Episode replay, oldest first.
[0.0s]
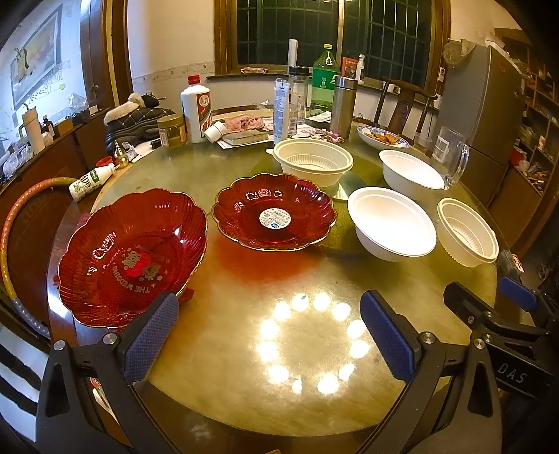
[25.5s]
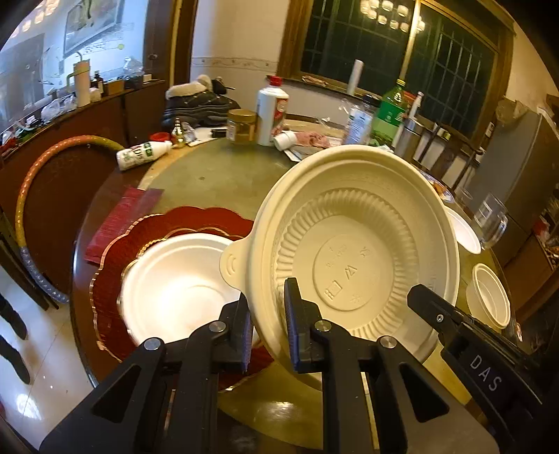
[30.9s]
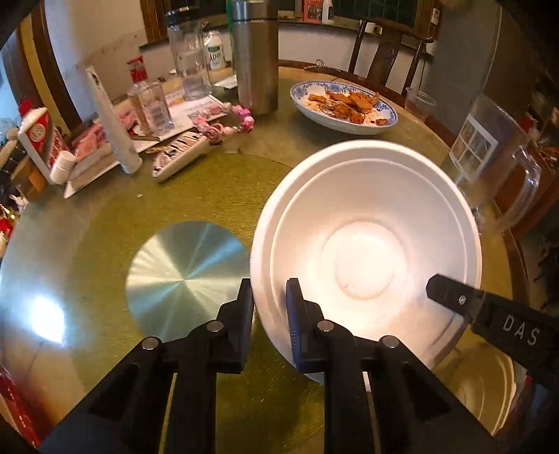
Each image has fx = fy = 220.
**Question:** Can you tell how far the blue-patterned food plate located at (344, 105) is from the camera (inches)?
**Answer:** 12.0

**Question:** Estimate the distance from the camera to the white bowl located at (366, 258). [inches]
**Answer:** 6.1

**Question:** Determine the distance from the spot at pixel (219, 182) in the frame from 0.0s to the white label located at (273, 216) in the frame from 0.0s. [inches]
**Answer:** 6.8

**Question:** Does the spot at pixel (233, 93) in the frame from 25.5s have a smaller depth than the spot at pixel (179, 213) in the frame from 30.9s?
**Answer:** no

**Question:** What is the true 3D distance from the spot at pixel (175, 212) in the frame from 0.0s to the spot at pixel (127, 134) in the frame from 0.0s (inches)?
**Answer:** 19.5

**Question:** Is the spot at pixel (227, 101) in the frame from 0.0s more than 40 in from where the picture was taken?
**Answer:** yes

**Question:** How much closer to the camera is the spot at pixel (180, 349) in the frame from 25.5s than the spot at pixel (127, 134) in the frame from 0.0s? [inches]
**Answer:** 17.8

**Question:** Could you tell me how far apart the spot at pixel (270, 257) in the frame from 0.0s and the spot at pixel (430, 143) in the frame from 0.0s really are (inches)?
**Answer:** 29.0

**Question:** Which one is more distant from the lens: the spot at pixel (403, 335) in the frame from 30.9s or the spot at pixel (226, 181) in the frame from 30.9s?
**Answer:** spot at pixel (226, 181) in the frame from 30.9s

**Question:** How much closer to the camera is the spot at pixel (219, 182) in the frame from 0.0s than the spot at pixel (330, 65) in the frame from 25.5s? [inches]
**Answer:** 34.9

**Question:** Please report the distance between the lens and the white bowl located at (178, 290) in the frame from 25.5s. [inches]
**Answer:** 8.0

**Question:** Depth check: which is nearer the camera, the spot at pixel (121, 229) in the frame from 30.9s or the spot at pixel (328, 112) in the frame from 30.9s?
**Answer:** spot at pixel (121, 229) in the frame from 30.9s

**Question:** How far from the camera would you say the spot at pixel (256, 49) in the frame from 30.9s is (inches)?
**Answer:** 8.6

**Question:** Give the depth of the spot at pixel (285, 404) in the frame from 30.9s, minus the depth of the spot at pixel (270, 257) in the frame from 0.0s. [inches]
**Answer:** -6.8

